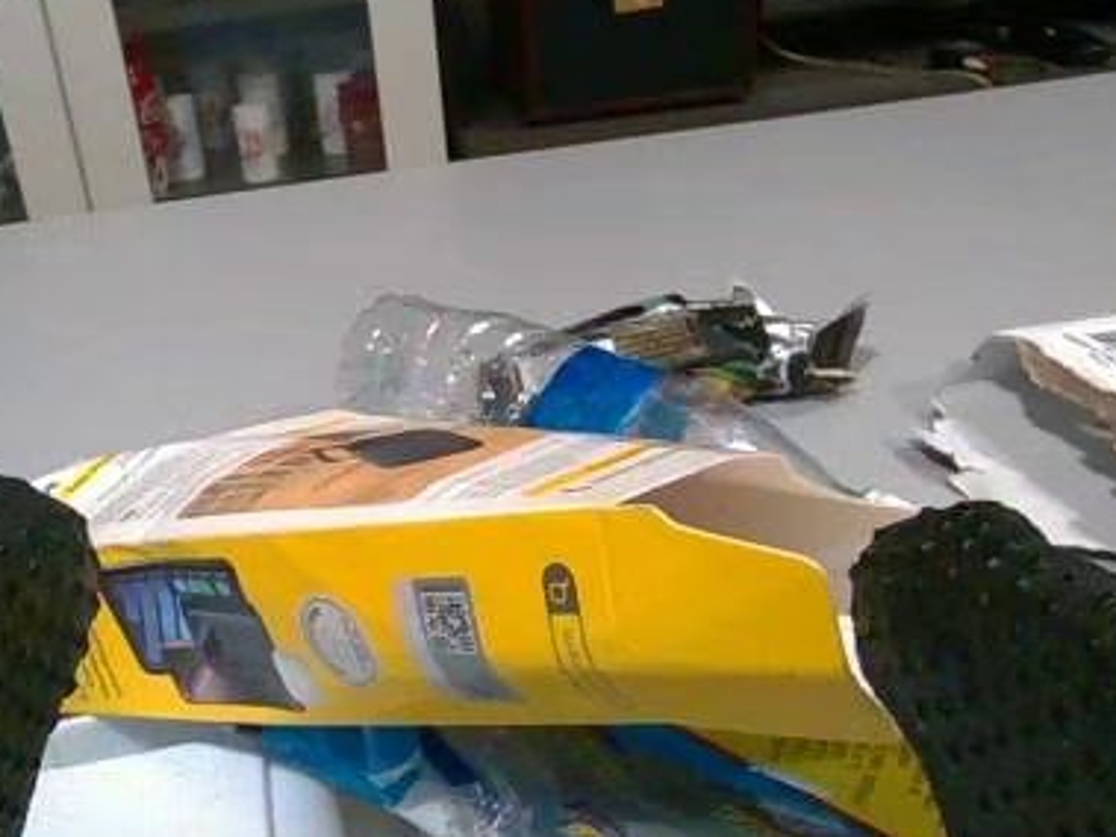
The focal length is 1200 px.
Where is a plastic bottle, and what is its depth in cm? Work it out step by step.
Position in the image: (419, 361)
Edges: (342, 346), (755, 414)
Size in the image = sqrt((755 - 342)^2 + (414 - 346)^2) = 419 px
Physical size ≈ 10.7 cm
Distance = focal length * physical size / size in the image = 1200 * 10.7 / 419 = 30.6 cm
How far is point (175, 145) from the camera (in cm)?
120.3
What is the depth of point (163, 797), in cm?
19.7
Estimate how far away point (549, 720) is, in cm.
14.5
